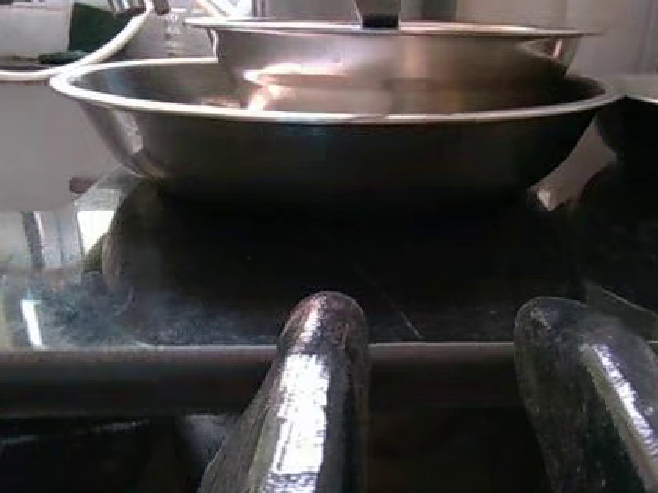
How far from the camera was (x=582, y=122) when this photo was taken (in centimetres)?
18.4

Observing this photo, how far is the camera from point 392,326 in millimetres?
149

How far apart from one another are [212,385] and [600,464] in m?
0.084

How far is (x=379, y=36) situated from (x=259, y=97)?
5.2 cm

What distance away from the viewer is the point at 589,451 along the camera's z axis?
0.221ft

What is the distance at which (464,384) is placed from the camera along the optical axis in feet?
0.400

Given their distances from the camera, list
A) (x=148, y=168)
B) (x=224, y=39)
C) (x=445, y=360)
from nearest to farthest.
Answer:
(x=445, y=360) → (x=148, y=168) → (x=224, y=39)

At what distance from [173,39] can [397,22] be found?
1.224ft

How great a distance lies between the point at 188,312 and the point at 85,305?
0.077ft

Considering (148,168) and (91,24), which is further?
(91,24)

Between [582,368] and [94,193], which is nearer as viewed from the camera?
[582,368]

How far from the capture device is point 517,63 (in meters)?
0.227

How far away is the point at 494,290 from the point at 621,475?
0.111 meters

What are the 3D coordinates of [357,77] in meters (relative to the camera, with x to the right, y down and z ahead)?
(0.010, -0.060, 0.223)

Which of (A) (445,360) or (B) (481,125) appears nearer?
(A) (445,360)

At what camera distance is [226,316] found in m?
0.157

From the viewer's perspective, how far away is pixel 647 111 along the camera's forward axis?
211 mm

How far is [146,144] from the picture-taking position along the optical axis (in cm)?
18.8

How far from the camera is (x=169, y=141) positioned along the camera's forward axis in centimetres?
18.0

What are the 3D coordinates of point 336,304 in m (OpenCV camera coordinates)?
(0.001, 0.009, 0.094)

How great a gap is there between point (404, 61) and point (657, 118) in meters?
0.090

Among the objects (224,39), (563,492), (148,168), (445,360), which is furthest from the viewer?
(224,39)

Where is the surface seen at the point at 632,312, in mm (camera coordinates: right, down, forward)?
(79, 17, 156)
